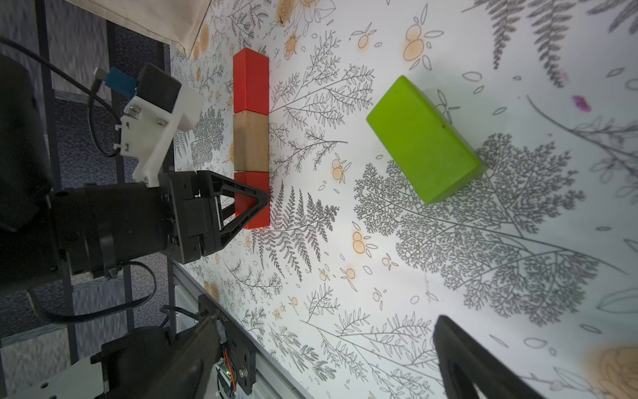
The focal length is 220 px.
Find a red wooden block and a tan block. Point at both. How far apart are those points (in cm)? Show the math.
Red wooden block: at (249, 61), depth ≈ 23.5 cm
Tan block: at (249, 122), depth ≈ 24.0 cm
Offset in the image plane ≈ 5.8 cm
Depth offset = 24.0 − 23.5 = 0.5 cm
Straight-line distance = √(offset in the image plane² + depth offset²) = √(5.8² + 0.5²) = 5.8 cm
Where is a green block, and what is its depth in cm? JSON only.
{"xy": [439, 164], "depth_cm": 11.1}
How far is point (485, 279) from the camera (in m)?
0.124
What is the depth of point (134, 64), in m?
0.489
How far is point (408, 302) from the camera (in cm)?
15.5
